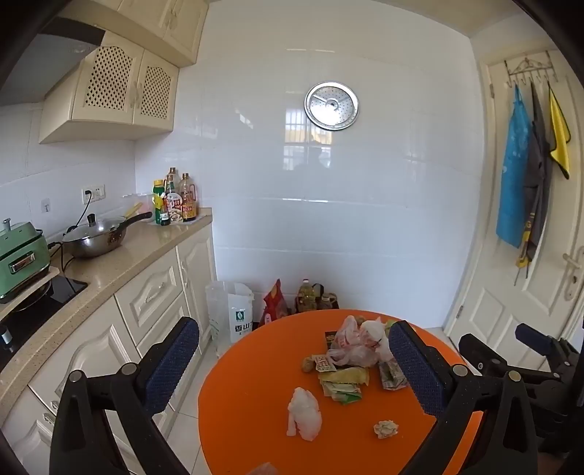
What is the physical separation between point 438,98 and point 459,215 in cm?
67.8

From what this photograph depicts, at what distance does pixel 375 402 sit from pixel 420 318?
1.25m

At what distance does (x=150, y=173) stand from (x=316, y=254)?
3.758ft

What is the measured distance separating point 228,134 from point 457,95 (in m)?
1.36

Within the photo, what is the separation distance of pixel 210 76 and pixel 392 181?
4.032 ft

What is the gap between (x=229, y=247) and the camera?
1.37 metres

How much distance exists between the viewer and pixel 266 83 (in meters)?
1.00

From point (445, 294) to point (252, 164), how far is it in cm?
141.6

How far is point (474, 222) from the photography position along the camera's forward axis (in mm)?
1001

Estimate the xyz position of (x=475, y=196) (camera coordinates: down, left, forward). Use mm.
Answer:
(-281, -1062, 955)

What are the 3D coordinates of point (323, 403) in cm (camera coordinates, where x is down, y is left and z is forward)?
(25.4, -5.2, 29.9)

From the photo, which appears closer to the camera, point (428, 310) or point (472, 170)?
point (472, 170)

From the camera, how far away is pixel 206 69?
99.9 centimetres

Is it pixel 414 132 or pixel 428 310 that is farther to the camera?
pixel 428 310

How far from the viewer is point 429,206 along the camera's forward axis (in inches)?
41.97

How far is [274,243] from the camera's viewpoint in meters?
1.32

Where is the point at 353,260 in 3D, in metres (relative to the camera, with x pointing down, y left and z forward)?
(0.086, -0.364, 1.271)

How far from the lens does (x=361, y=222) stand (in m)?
1.19

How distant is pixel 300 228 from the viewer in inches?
50.05

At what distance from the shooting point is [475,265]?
1.07 m
